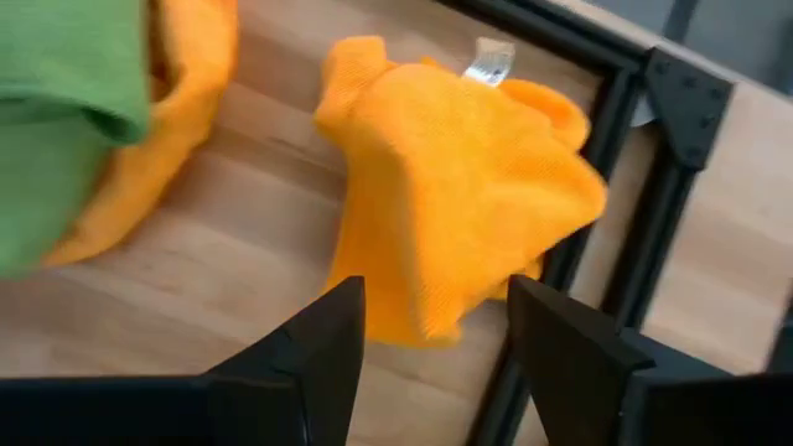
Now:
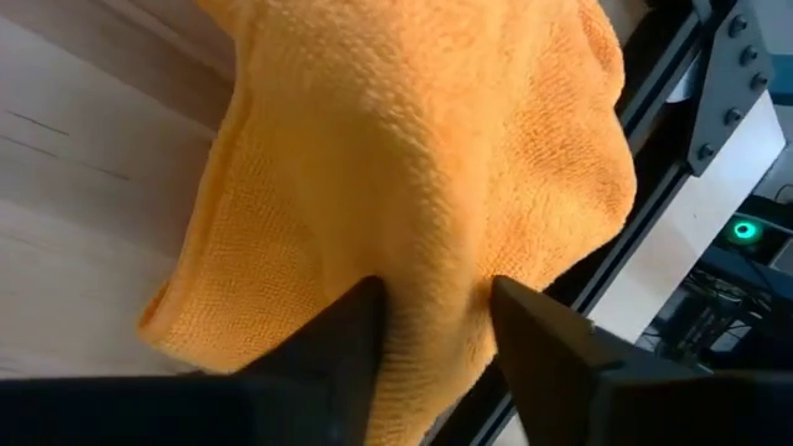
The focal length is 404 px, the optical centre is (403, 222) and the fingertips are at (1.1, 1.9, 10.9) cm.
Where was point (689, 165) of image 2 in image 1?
[685, 163]
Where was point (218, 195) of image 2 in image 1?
[347, 227]
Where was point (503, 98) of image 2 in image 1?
[467, 145]
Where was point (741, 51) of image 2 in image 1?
[681, 79]
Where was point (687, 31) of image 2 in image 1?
[622, 82]
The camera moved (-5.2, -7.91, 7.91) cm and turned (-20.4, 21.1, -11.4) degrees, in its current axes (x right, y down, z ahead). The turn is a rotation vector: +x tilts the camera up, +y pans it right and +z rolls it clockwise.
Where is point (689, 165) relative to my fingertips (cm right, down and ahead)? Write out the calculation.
In image 1: (685, 163)
Lens distortion: small
Corrected for the turn = (685, 163) rotated by (20.4, -21.1, 11.4) degrees = (536, 67)
Disparity in x = 536 - 689 = -153 px
Pixels from centre = 536 - 403 = 133 px
Depth = (focal length * move right - pixels from centre * move ahead) / disparity = (404 * (-5.2) - 133 * 7.91) / (-153) = (-2100.8 - 1052.03) / (-153) = -3152.83 / (-153) = 20.6 cm
Right of the camera = (x - centre x) * depth / focal length = (689 - 403) * 20.6 / 404 = 14.6 cm
Down from the camera = (y - centre y) * depth / focal length = (165 - 222) * 20.6 / 404 = -2.9 cm
From the fingertips = (right, down, depth) - fingertips = (14.6, -2.9, 20.6) - (1.1, 1.9, 10.9) = (13.5, -4.8, 9.7) cm
Would the fingertips close on that exact spot? no
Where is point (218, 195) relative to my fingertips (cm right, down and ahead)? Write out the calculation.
In image 1: (347, 227)
Lens distortion: small
Corrected for the turn = (347, 227) rotated by (20.4, -21.1, 11.4) degrees = (184, 35)
Disparity in y = 35 - 195 = -160 px
Pixels from centre = 35 - 222 = -187 px
Depth = (focal length * move down - pixels from centre * move ahead) / disparity = (404 * (-7.91) - (-187) * 7.91) / (-160) = (-3195.64 - (-1479.17)) / (-160) = -1716.47 / (-160) = 10.7 cm
Right of the camera = (x - centre x) * depth / focal length = (218 - 403) * 10.7 / 404 = -4.9 cm
Down from the camera = (y - centre y) * depth / focal length = (195 - 222) * 10.7 / 404 = -0.7 cm
From the fingertips = (right, down, depth) - fingertips = (-4.9, -0.7, 10.7) - (1.1, 1.9, 10.9) = (-6.0, -2.6, -0.2) cm
Would the fingertips close on that exact spot? no
